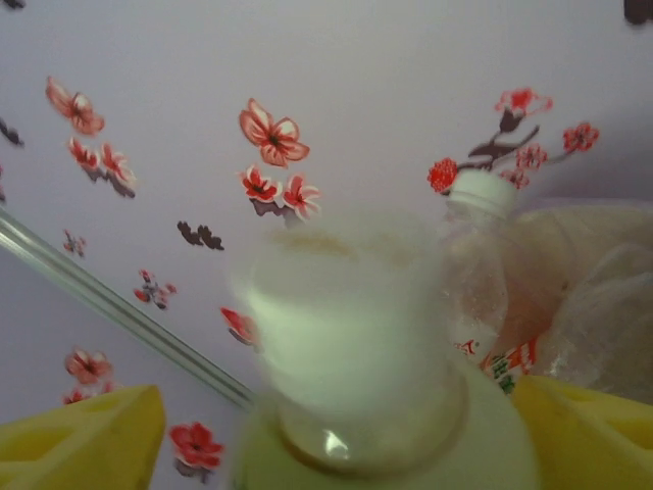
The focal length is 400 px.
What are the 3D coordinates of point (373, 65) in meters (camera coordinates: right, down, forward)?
(0.033, -0.132, 0.290)

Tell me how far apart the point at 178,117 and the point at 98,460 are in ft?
1.227

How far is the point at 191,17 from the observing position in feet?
1.032

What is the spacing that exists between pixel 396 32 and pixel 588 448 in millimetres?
271

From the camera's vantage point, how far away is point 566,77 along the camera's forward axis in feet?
0.821

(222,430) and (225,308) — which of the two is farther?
(222,430)

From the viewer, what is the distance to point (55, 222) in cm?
60.9

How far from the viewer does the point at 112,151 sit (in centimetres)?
45.7

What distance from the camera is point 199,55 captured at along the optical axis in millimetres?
335

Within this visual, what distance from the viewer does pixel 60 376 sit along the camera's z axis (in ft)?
2.096

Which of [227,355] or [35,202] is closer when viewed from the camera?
[35,202]

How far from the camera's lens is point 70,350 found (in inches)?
25.95

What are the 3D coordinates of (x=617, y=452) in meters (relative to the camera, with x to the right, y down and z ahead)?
(0.045, 0.032, 0.061)

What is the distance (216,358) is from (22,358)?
0.300 metres

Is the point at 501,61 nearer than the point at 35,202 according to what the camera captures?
Yes

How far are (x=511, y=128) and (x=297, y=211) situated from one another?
218 millimetres

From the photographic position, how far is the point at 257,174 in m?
0.402
